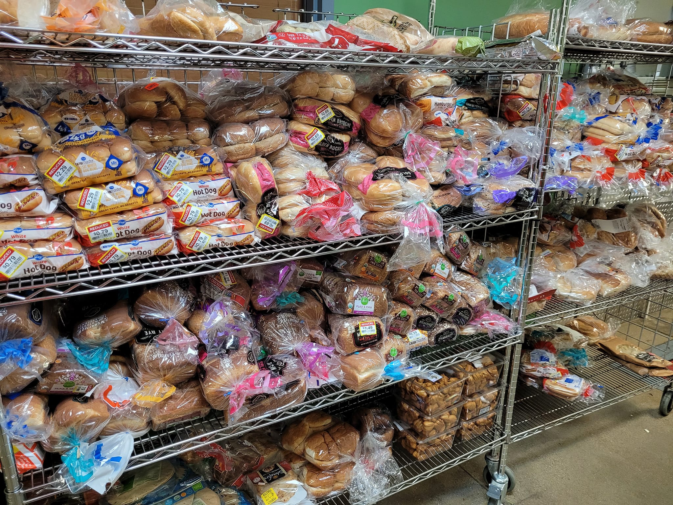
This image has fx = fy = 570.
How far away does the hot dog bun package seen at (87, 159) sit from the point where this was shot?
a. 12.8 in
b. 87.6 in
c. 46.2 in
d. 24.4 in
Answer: c. 46.2 in
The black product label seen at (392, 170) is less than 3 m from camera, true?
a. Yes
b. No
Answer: a. Yes
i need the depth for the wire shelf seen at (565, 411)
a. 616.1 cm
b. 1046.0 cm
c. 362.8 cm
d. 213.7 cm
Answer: d. 213.7 cm
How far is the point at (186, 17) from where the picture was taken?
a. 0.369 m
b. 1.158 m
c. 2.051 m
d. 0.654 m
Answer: b. 1.158 m
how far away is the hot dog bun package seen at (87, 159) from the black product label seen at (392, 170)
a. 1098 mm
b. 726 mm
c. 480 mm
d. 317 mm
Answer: b. 726 mm
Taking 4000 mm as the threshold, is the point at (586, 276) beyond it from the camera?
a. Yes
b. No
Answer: b. No
